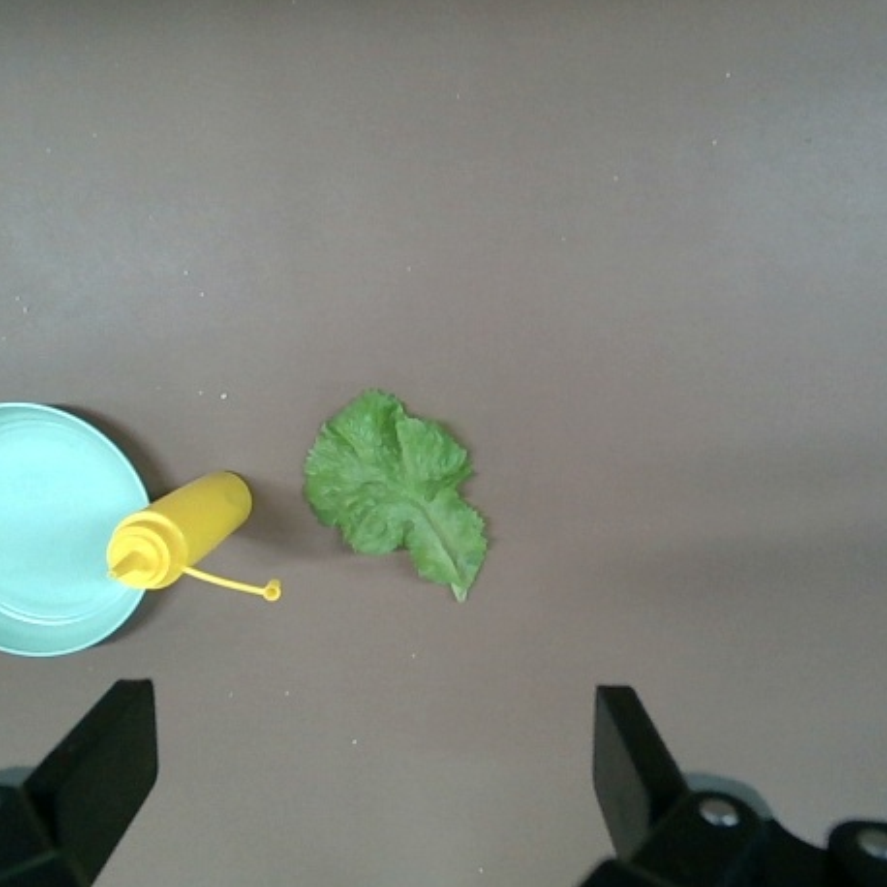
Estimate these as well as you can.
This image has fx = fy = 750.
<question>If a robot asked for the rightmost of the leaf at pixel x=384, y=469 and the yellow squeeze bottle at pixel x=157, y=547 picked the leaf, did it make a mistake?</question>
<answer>No.</answer>
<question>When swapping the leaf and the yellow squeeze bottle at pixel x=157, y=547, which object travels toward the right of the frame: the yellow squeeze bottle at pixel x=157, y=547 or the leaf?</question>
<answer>The yellow squeeze bottle.</answer>
